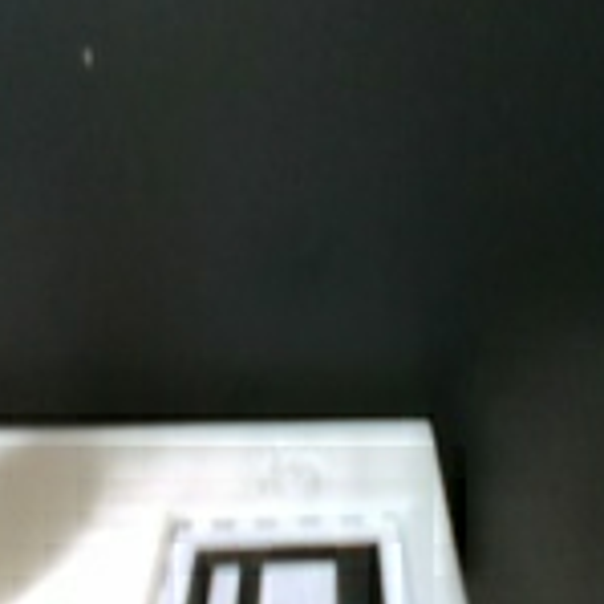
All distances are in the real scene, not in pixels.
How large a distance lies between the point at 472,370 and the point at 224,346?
34mm

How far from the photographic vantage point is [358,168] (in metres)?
0.08

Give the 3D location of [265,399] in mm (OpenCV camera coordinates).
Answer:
(-5, 8, 90)

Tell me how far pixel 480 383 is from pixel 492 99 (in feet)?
0.07

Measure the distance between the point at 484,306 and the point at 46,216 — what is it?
0.06 metres

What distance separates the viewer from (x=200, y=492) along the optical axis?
0.249 feet

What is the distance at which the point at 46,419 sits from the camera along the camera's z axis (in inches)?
3.68

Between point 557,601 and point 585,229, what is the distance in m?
0.03

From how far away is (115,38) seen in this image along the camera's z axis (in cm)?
8.3

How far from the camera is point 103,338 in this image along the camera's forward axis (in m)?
0.09

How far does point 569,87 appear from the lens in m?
0.08

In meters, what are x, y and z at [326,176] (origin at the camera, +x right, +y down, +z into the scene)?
(0.003, -0.009, 0.084)

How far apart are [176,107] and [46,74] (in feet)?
0.05

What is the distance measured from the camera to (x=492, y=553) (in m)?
0.09

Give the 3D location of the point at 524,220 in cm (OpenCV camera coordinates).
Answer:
(2.9, -0.6, 8.3)

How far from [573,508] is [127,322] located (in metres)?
0.07

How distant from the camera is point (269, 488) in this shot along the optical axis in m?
0.07

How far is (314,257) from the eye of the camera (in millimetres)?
86
